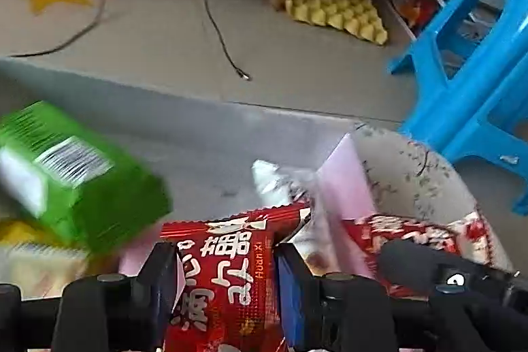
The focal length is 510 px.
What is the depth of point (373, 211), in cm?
29.1
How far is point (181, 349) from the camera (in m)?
0.127
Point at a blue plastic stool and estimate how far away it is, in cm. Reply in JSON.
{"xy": [471, 113], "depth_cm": 85.2}
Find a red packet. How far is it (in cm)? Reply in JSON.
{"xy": [226, 343], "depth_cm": 12.6}
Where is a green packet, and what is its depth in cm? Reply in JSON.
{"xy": [78, 184], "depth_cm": 21.5}
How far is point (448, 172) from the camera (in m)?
0.420
